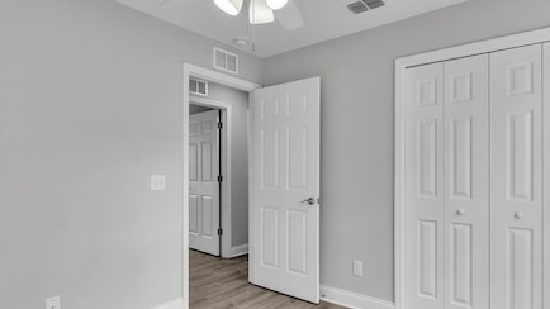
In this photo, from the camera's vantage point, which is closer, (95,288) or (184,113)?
(95,288)

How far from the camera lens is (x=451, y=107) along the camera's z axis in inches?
95.7

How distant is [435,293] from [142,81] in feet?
8.79

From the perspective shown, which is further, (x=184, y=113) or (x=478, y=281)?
(x=184, y=113)

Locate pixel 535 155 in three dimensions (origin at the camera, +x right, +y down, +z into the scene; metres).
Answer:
(1.62, 0.00, 2.07)

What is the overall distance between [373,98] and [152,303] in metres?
2.36

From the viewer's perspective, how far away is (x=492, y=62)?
2266 millimetres

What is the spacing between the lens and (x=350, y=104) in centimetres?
301

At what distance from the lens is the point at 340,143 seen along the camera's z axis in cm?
305

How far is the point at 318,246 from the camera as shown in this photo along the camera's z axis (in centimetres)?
303

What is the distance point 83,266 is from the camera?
7.89ft

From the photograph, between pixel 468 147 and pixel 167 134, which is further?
pixel 167 134

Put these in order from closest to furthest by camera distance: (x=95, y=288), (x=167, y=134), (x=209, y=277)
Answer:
(x=95, y=288) → (x=167, y=134) → (x=209, y=277)

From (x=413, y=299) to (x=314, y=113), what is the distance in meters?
1.72

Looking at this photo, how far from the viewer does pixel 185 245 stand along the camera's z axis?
2.96 m

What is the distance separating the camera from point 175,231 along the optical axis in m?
2.91

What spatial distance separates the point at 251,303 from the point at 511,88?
2591 millimetres

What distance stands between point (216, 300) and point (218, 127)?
7.93 ft

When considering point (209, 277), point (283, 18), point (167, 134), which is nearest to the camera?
point (283, 18)

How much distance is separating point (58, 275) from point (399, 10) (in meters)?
2.91

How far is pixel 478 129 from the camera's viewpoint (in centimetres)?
230

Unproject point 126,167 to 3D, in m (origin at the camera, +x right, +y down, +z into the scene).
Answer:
(-1.05, 0.10, 2.65)

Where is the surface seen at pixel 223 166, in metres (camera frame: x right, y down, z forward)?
(-0.67, 0.17, 4.83)
